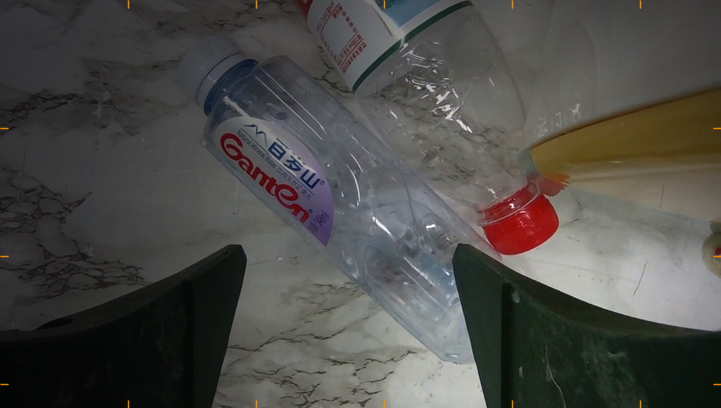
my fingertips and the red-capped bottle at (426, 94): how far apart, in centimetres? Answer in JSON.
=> {"answer_cm": 9.9}
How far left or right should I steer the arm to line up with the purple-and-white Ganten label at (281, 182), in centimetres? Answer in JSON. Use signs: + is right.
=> {"right_cm": -2.6}
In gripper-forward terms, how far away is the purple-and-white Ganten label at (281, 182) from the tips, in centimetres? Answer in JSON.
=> {"answer_cm": 2.2}
